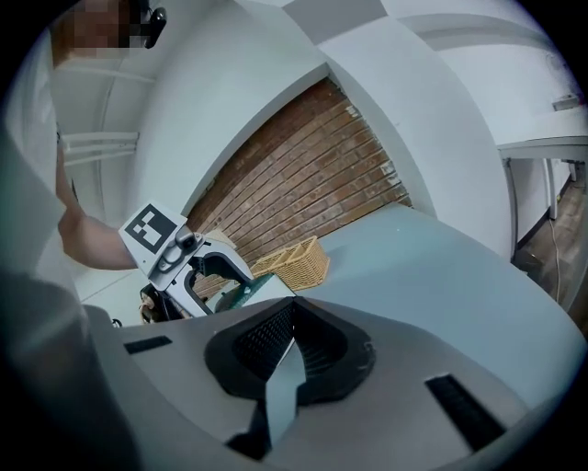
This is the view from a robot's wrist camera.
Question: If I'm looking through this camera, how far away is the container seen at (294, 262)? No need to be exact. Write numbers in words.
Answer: thirty-four centimetres

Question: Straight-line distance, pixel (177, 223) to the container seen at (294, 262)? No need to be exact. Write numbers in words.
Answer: twenty-five centimetres

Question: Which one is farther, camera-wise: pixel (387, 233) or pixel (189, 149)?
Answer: pixel (189, 149)

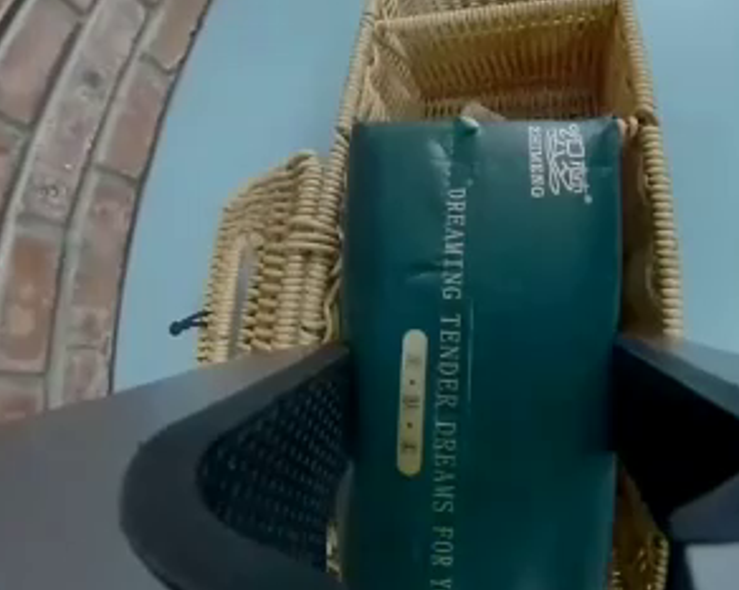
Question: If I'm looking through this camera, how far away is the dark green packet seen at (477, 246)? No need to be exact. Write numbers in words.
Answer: nine centimetres

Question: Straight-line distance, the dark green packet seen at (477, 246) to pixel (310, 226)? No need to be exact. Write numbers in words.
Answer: eight centimetres

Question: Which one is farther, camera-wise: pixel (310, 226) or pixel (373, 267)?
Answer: pixel (310, 226)

